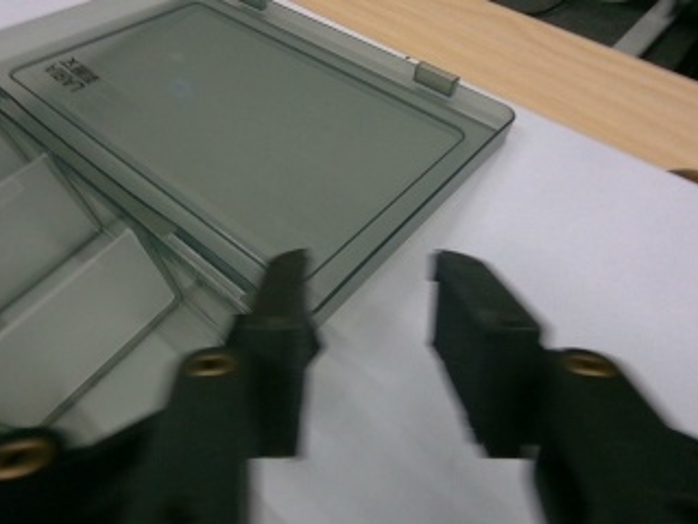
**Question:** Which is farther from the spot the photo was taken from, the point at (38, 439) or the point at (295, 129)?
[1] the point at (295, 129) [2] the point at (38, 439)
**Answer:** [1]

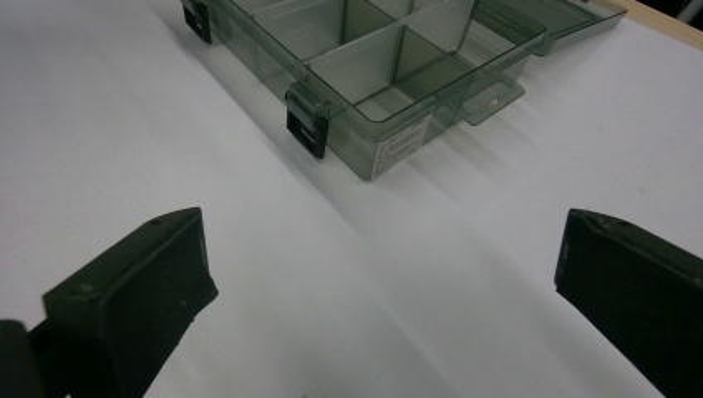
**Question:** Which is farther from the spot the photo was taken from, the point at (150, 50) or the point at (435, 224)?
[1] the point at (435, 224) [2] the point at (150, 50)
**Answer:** [2]

